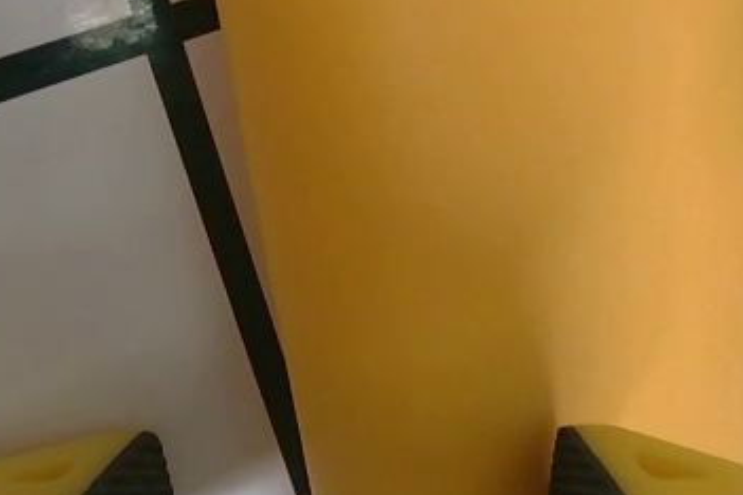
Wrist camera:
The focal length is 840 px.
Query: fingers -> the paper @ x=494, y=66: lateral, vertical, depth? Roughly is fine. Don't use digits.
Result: right by sixteen millimetres, then up by forty millimetres, then forward by nineteen millimetres
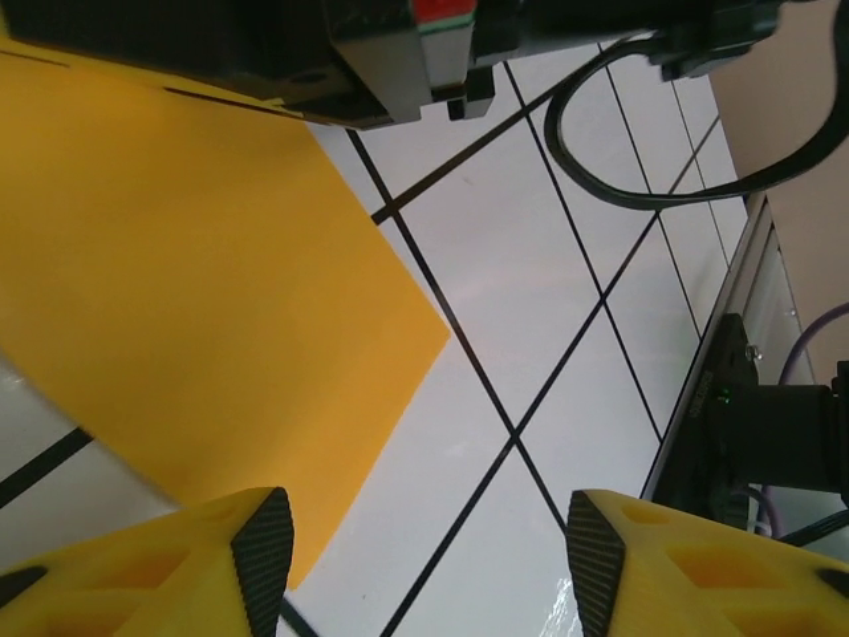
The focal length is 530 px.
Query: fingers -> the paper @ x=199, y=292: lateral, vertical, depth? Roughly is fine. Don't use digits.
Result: left by fifty-five millimetres, then up by twenty-three millimetres, then forward by forty-six millimetres
